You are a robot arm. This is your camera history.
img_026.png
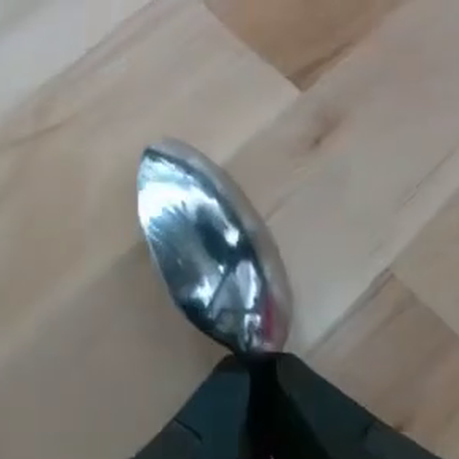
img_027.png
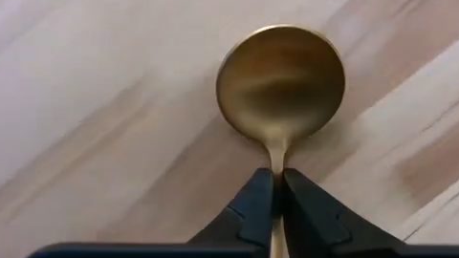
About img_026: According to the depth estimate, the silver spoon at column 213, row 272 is 9.5 cm from the camera.
